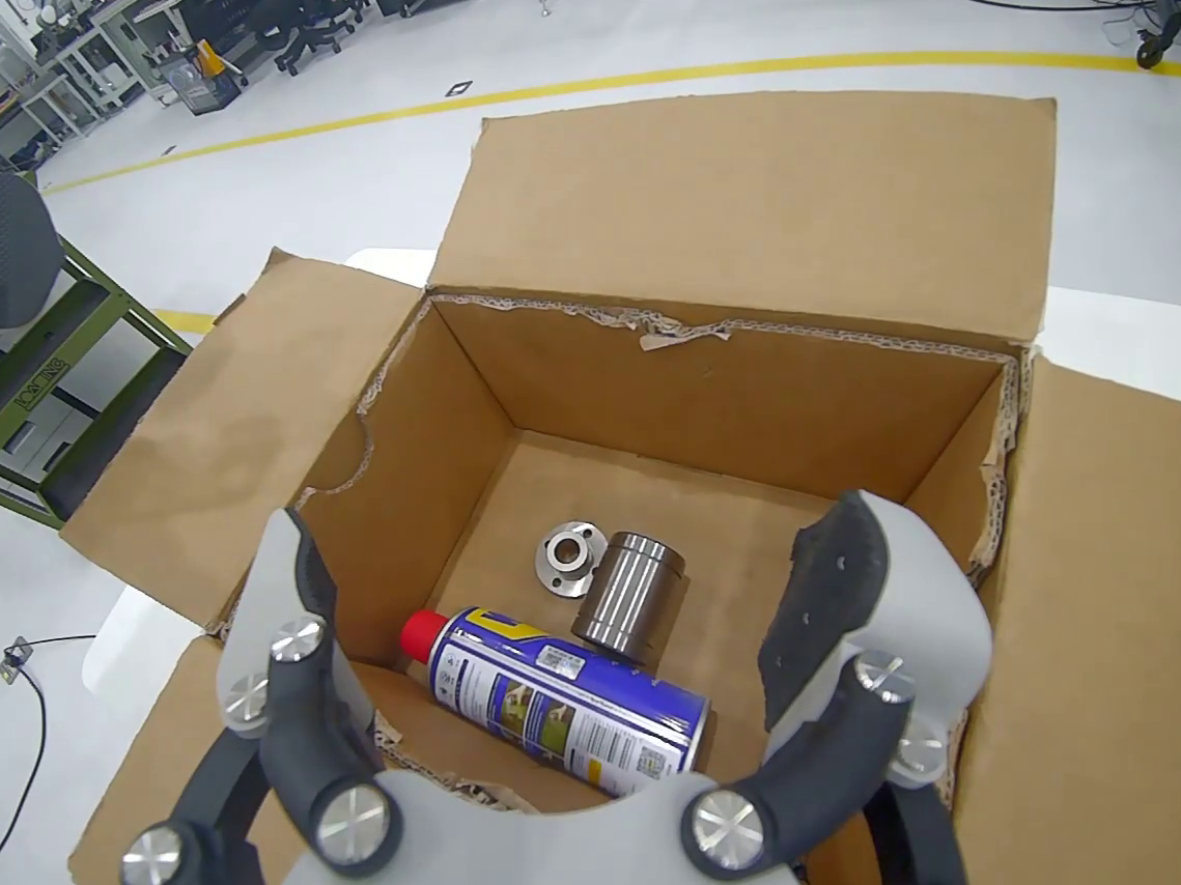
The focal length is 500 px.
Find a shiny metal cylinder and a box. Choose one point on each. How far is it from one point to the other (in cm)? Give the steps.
Shiny metal cylinder: pixel (628, 609), depth ≈ 29.1 cm
Box: pixel (684, 321), depth ≈ 24.2 cm
Offset across the image ≈ 15.4 cm
Depth offset = 29.1 - 24.2 = 4.9 cm
Distance = √(offset across the image² + depth offset²) = √(15.4² + 4.9²) = 16.2 cm
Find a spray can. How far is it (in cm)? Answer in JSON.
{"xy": [601, 720], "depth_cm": 25.3}
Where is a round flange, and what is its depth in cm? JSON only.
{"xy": [568, 557], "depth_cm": 36.1}
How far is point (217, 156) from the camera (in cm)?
283.8
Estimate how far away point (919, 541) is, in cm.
8.2
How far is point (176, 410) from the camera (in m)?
0.290
